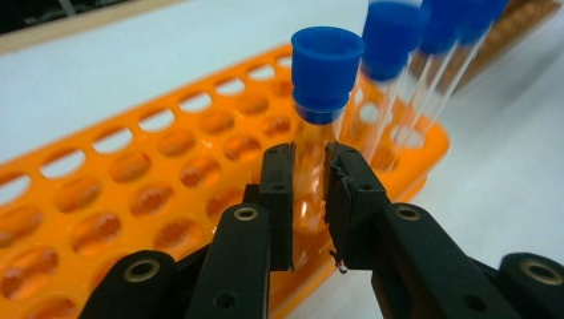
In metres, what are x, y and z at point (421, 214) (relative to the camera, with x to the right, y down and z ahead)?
(0.035, 0.014, 0.071)

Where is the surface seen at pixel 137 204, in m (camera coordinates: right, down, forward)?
(-0.059, 0.018, 0.118)

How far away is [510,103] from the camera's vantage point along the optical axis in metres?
0.237

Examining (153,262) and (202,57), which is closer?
(153,262)

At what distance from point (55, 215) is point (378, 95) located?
12.9 cm

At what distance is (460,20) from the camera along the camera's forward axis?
3.20 inches

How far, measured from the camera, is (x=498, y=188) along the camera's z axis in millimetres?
181

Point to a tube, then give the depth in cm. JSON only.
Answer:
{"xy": [319, 125], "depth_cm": 6.8}

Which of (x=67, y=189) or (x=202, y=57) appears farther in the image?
(x=202, y=57)

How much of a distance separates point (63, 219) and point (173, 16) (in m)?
0.292

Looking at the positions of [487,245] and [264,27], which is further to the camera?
[264,27]

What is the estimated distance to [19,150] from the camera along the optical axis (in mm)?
198

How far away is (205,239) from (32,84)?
0.252 meters

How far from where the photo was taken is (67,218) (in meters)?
0.112

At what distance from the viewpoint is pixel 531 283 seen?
53 millimetres

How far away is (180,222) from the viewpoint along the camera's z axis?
11.2cm

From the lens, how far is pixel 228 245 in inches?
2.41

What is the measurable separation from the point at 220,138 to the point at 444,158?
153mm
